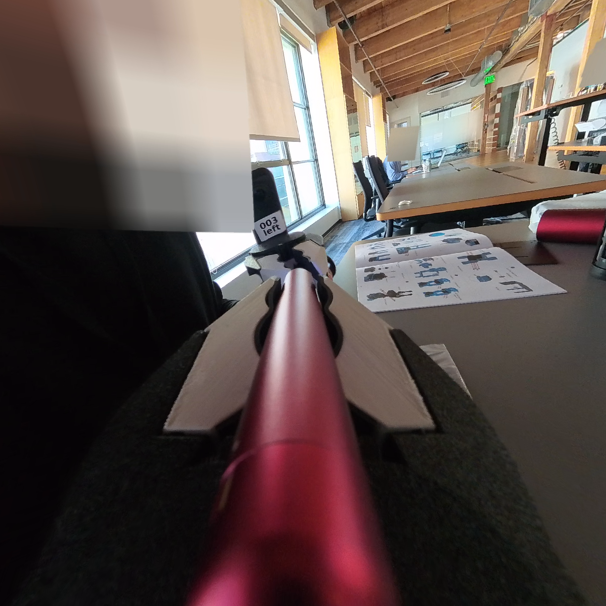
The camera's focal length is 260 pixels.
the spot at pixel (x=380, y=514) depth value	4.5 centimeters
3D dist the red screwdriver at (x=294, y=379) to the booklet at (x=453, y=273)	51.2 centimeters
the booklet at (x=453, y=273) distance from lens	48.1 centimeters
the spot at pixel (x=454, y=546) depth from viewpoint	4.2 centimeters
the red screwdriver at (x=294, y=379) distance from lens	6.1 centimeters
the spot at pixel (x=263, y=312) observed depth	10.2 centimeters
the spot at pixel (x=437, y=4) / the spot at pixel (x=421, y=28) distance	82.2 centimeters
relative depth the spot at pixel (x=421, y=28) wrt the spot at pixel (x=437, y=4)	72.4 centimeters
